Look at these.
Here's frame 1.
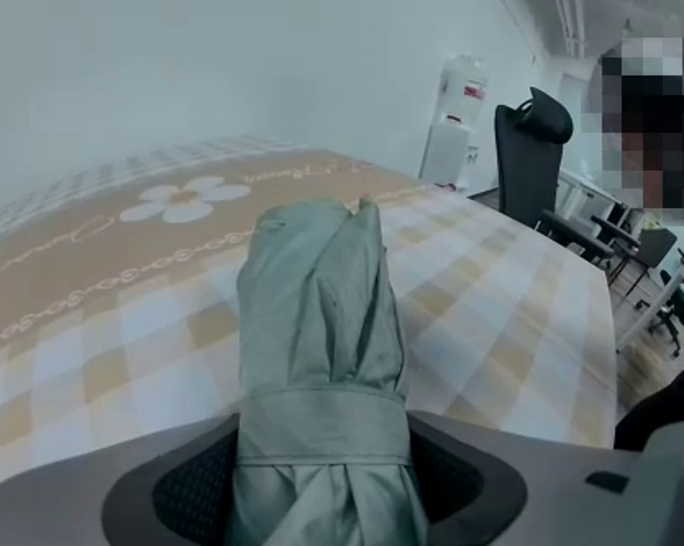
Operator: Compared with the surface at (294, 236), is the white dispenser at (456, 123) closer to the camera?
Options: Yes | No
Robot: No
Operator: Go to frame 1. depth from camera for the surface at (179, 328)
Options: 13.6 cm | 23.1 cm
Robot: 13.6 cm
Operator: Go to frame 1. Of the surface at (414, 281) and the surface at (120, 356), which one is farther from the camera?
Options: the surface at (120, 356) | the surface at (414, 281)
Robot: the surface at (414, 281)
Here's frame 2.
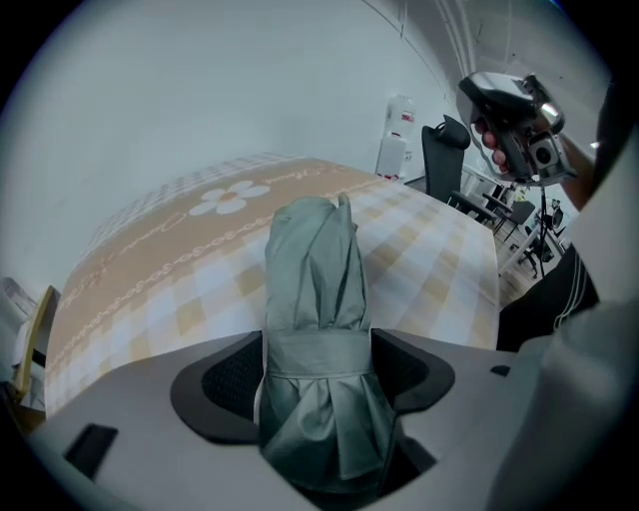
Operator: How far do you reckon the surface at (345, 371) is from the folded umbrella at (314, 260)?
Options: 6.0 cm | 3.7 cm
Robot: 6.0 cm
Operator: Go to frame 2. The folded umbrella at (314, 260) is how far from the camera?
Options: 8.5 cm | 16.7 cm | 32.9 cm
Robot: 8.5 cm
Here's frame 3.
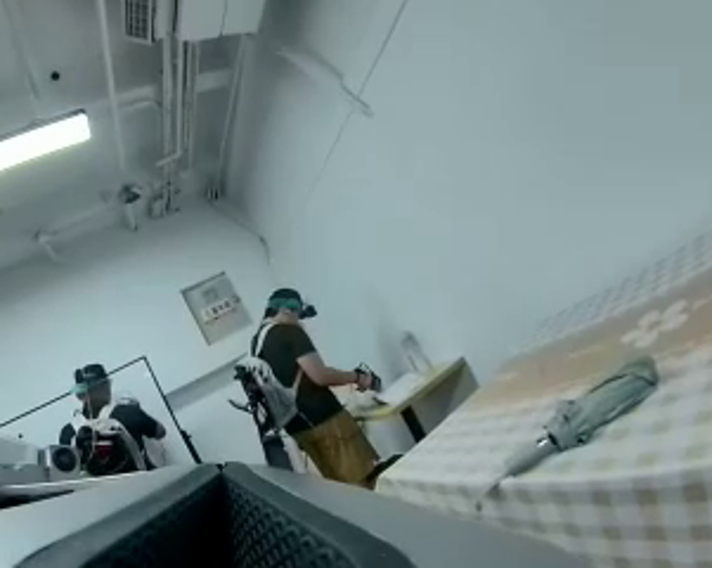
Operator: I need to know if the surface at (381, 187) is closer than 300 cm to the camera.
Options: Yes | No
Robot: Yes
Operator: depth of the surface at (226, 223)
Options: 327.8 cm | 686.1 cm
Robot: 327.8 cm
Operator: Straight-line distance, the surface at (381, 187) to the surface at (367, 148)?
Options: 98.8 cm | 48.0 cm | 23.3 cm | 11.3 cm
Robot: 23.3 cm
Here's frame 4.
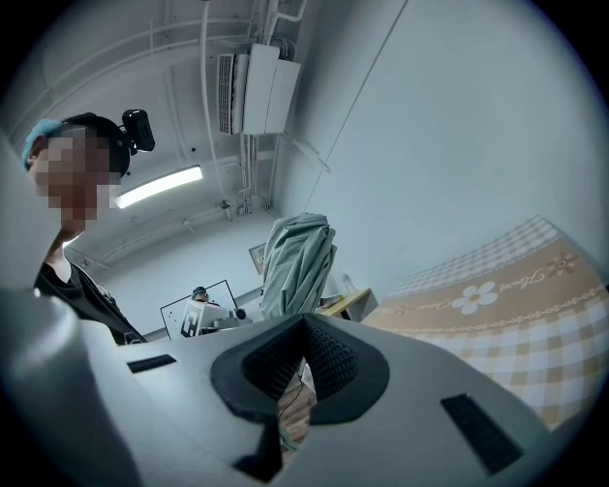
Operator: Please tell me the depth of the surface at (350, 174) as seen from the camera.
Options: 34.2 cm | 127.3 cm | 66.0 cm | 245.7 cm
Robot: 127.3 cm
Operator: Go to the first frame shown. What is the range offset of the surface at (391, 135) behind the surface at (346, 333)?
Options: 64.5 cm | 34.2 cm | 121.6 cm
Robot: 121.6 cm
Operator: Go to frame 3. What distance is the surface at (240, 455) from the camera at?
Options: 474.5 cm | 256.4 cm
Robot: 256.4 cm
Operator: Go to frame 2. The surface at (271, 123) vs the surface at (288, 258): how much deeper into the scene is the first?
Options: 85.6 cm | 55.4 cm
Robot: 55.4 cm
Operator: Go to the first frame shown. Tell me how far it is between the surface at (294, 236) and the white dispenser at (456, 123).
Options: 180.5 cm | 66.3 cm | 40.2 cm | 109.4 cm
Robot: 180.5 cm
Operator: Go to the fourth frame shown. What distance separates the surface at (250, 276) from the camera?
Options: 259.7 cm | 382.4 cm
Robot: 259.7 cm
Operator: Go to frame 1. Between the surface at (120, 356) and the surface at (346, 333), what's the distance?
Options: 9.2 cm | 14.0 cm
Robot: 14.0 cm
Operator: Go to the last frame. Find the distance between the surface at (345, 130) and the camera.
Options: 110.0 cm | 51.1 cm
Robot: 110.0 cm
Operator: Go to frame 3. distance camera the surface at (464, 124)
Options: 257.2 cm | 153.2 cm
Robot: 153.2 cm
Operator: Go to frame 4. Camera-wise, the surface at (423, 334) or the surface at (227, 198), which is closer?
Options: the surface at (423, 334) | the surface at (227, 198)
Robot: the surface at (423, 334)
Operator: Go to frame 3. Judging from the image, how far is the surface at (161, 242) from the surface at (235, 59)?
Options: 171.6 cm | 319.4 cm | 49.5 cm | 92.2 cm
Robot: 171.6 cm
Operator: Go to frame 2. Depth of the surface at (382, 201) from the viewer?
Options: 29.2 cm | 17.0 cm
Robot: 29.2 cm
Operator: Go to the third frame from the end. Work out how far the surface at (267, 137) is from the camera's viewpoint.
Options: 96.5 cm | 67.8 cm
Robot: 67.8 cm
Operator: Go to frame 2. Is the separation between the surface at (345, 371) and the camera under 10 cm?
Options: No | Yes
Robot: Yes
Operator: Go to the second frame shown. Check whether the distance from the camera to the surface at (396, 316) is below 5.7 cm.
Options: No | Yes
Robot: No
